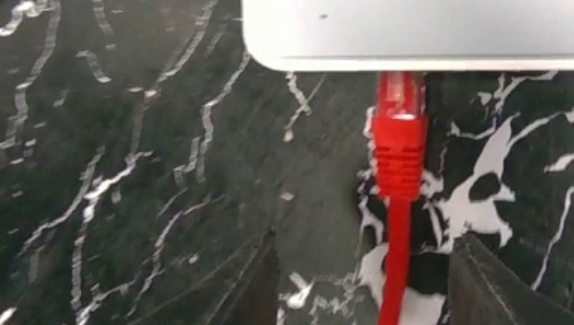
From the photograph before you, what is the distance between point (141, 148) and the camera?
0.699 feet

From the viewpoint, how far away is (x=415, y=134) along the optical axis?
162mm

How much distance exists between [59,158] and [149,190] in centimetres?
3.6

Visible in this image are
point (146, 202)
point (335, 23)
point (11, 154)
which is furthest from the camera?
point (11, 154)

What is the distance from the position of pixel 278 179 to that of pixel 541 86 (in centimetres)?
7.9

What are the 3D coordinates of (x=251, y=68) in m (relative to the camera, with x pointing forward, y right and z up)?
(0.194, -0.010, 0.027)

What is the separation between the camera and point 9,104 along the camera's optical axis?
9.15 inches

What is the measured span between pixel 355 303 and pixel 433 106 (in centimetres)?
6.2

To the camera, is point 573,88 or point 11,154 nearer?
point 573,88

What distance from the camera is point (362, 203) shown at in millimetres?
185

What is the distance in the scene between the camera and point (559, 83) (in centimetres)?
15.9

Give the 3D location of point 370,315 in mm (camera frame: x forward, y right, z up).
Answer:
(188, 25, -44)

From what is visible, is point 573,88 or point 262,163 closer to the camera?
point 573,88

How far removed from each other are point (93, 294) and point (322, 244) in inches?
3.37

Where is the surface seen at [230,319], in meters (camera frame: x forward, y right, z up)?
(0.126, -0.010, -0.030)

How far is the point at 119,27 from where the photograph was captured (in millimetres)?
211

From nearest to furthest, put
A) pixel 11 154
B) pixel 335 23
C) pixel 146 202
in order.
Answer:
pixel 335 23
pixel 146 202
pixel 11 154

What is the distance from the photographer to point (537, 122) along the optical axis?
0.162 meters

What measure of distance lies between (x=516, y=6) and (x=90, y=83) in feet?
0.453

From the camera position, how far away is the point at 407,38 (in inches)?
5.87

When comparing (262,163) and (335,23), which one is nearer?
(335,23)

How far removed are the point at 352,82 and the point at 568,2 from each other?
2.55 inches

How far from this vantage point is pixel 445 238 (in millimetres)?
176
